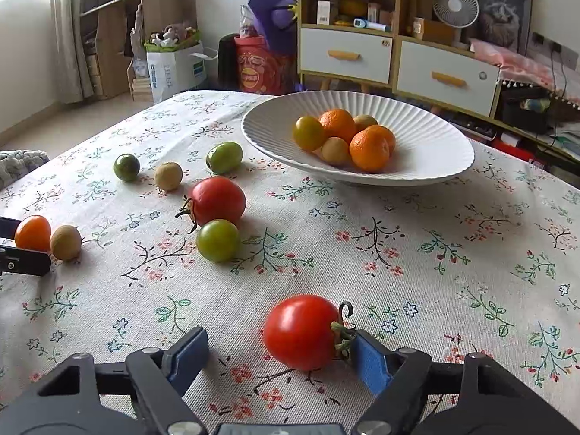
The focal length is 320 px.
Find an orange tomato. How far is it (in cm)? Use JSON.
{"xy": [33, 233], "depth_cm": 20.3}
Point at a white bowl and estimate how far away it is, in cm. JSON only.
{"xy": [433, 140], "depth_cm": 27.1}
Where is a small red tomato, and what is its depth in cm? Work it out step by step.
Position in the image: (301, 332)
Edge pixels: (296, 369), (303, 294)
Span in pixels = √((303 − 296)² + (369 − 294)²) = 75 px
Real span ≈ 3.4 cm
Depth = focal length × real span ÷ span in pixels = 320 × 3.4 ÷ 75 = 14.5 cm
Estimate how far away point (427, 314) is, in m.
0.17
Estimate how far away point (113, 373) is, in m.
0.08
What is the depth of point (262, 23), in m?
1.05
